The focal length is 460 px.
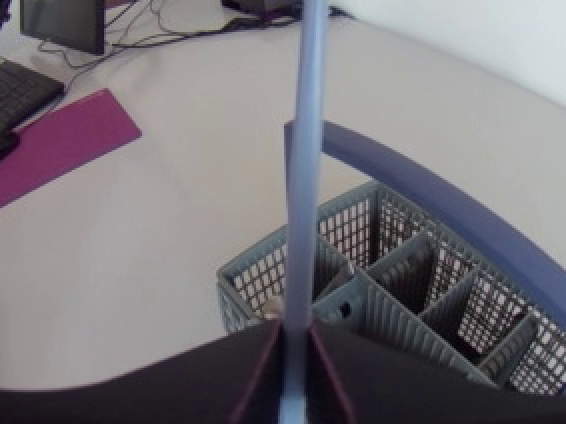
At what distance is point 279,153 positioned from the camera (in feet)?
1.980

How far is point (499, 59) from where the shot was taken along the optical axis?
27.82 inches

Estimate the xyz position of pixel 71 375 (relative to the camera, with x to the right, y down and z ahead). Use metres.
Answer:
(-0.203, 0.155, 0.381)

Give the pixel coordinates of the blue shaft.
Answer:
[303,133]

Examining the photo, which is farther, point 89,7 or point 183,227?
point 89,7

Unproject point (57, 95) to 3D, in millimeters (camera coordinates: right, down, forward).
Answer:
(-470, -241, 841)

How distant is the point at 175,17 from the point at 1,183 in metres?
0.729

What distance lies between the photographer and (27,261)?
0.505 meters

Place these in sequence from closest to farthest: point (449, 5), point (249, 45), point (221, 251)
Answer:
point (221, 251) < point (449, 5) < point (249, 45)

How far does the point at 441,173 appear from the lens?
537 millimetres

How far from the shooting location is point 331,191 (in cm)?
53.3

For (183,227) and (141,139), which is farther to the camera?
(141,139)

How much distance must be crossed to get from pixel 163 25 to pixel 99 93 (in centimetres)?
39.5

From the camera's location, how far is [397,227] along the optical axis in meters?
0.351

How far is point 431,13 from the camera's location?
0.788 metres

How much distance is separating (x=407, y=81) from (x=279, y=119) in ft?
0.770

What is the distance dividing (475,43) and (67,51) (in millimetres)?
1018

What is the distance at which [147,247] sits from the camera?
49.9 centimetres
